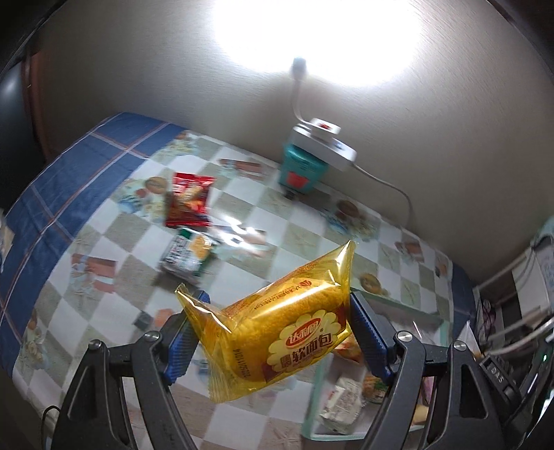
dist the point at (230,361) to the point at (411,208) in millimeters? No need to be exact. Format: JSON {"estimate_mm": 523}
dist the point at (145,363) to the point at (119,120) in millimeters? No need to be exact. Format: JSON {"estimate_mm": 667}
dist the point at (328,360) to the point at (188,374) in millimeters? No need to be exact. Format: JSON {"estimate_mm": 190}
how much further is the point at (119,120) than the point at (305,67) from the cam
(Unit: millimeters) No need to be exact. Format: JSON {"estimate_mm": 156}
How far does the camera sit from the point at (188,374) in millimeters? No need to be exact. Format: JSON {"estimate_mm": 205}
